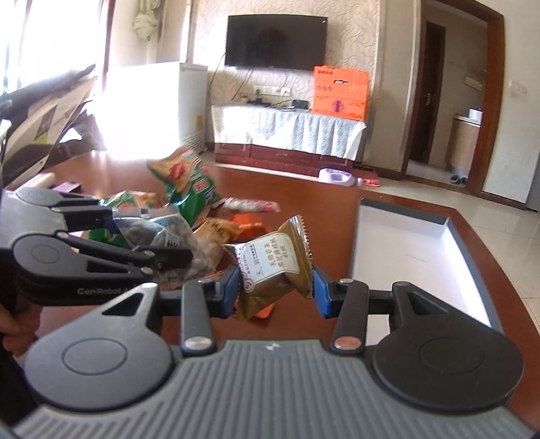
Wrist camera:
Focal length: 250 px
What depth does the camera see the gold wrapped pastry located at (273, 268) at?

0.13 m

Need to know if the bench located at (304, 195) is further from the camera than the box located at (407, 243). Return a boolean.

true

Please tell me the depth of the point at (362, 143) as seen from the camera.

2.11 m

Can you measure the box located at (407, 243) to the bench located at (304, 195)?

0.23 m

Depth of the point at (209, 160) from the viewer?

2.21 m

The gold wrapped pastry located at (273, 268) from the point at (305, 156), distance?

1.91 m

